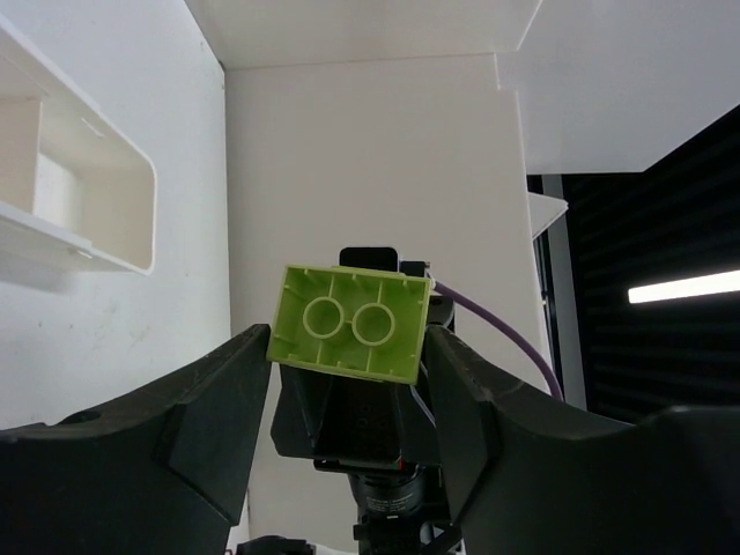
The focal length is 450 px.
The camera depth at the tray seen at <137, 208> is 0.4 meters.
Between the point at <413, 242> and the point at <678, 204>, the one closer to the camera is the point at <413, 242>.
From the viewpoint of this photo, the point at <467, 516> is 0.1 meters away.
Of the point at <571, 263> and the point at <467, 269>, the one farther from the camera is the point at <571, 263>.
The point at <602, 234> has a depth from the camera of 3.4 meters.
The z-distance from the camera to the point at <650, 302> is 2.9 meters.
The vector from the tray seen at <137, 208> to the point at <467, 516> has a length of 0.4 meters.
